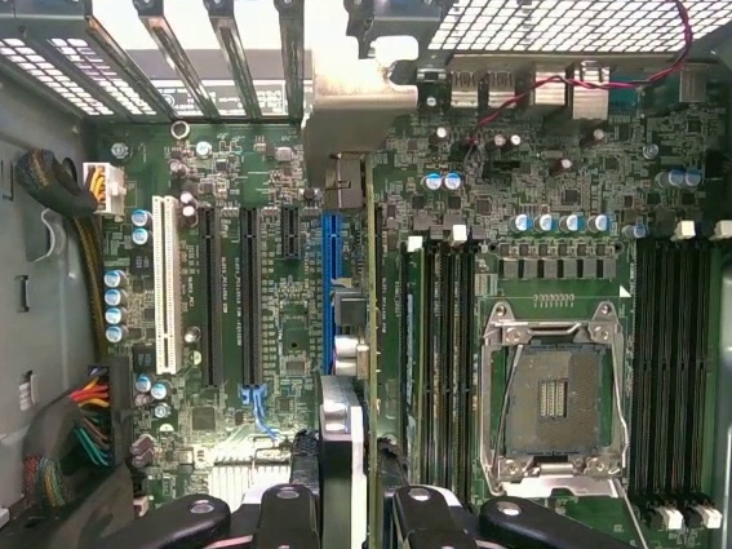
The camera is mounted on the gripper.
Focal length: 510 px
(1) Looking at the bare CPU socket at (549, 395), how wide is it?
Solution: 7.4 centimetres
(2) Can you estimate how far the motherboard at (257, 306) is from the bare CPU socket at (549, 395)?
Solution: 15.9 centimetres
